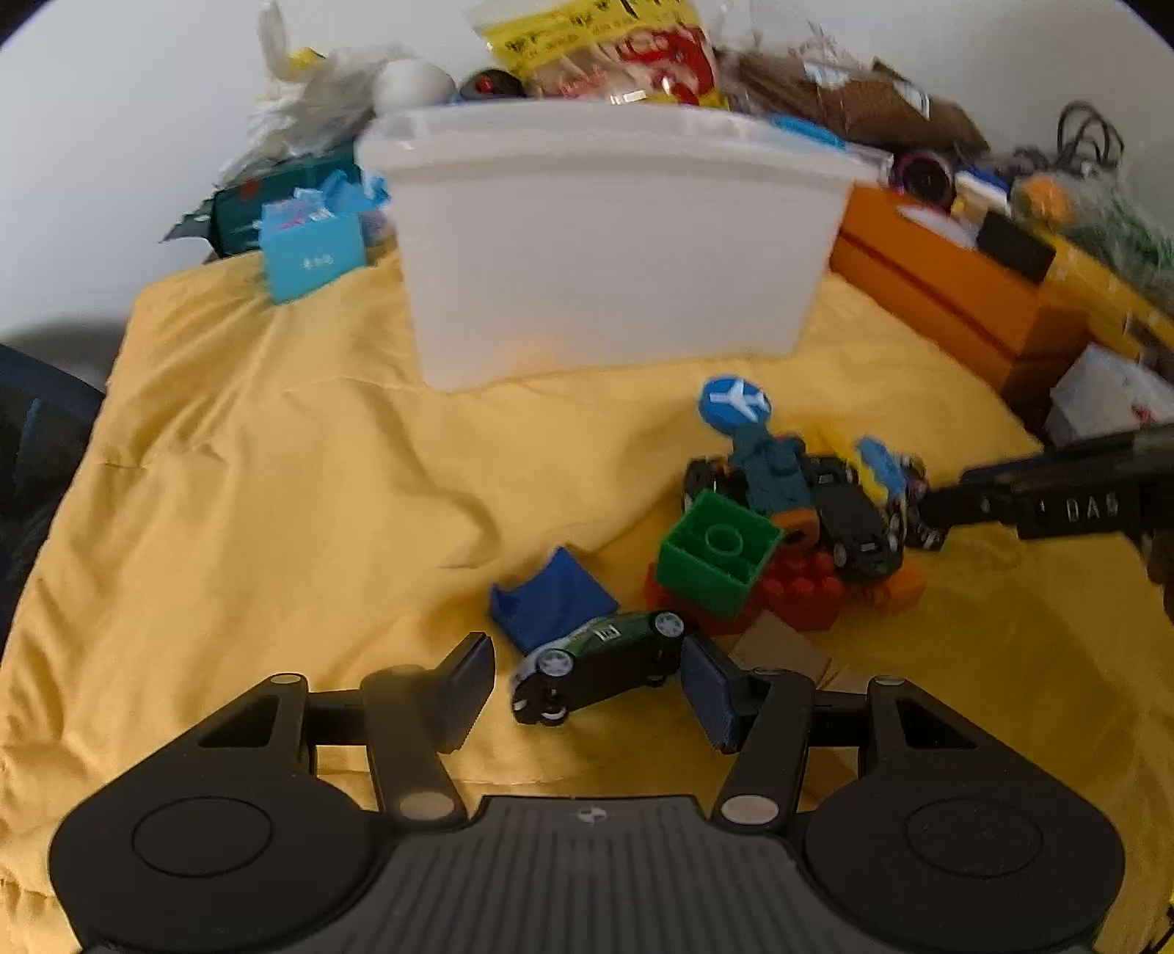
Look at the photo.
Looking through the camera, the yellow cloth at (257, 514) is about 210 mm away.
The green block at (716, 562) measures 32 mm across.
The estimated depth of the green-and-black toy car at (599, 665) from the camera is 158 mm.
